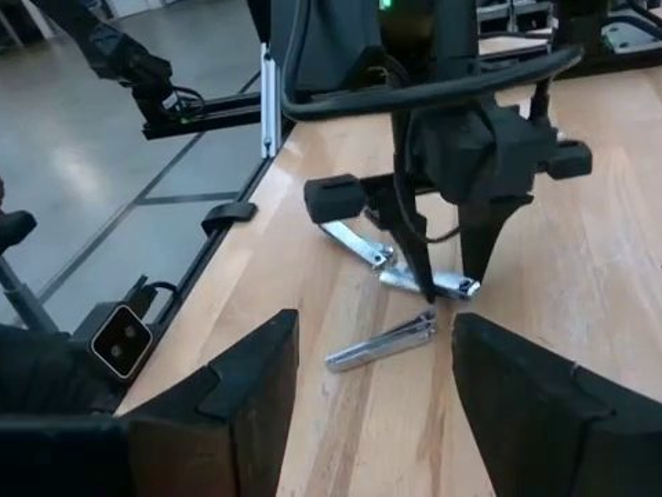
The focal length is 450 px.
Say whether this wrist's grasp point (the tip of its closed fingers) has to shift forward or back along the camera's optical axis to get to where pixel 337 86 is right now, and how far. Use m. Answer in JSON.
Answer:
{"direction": "forward", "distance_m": 0.105}

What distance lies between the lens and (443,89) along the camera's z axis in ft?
0.610

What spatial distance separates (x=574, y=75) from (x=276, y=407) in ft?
1.875

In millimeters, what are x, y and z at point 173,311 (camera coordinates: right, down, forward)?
(-136, 54, 385)

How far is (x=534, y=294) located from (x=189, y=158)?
8.450 feet

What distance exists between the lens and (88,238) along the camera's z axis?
220.8 centimetres

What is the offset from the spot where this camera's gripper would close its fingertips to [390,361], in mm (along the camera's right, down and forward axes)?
(29, 55, 185)

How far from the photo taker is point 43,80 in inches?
197.90

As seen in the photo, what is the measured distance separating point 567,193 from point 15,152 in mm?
4176

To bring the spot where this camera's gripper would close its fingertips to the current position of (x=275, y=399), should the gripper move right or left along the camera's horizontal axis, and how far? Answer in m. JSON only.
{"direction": "left", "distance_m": 0.020}

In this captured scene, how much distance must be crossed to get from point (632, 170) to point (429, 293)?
0.213 meters

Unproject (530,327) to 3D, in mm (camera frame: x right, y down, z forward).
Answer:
(127, 51, 285)

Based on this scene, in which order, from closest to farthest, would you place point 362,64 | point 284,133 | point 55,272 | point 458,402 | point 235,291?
point 362,64 → point 458,402 → point 235,291 → point 284,133 → point 55,272

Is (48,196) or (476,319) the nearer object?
(476,319)

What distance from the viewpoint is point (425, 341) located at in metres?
0.298

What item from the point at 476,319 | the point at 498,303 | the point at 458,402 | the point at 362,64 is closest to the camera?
the point at 476,319

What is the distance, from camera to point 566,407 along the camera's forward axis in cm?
6.2

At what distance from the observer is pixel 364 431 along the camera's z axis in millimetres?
262

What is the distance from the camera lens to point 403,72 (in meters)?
0.222

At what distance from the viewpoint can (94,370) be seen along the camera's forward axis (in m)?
0.319

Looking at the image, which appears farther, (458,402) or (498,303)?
(498,303)

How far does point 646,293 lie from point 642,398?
0.878 feet

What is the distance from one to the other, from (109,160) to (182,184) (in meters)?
0.867

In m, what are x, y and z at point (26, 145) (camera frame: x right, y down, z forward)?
(-2.422, -0.819, 3.549)

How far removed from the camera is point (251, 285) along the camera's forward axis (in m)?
0.388

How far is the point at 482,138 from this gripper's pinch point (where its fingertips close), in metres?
0.154

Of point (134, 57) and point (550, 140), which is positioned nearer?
point (550, 140)
